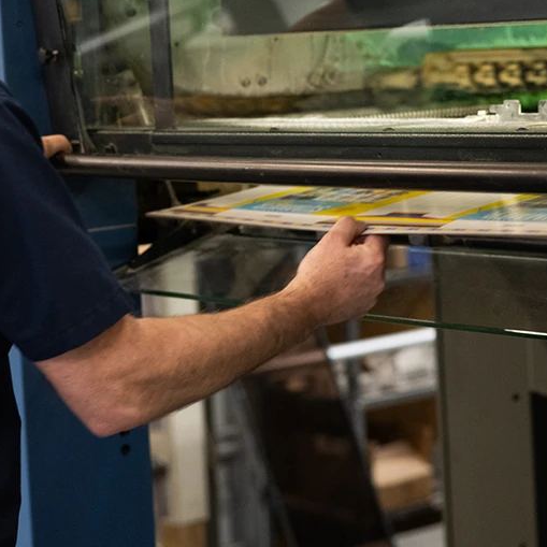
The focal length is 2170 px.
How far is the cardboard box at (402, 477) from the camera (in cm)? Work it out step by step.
Endpoints: (397, 441), (397, 512)
Real size ≈ 18.7 cm
Size in pixels = 512 - 441 = 71 px
Depth = focal length · real size / size in pixels = 2170 · 18.7 / 71 = 571.5 cm
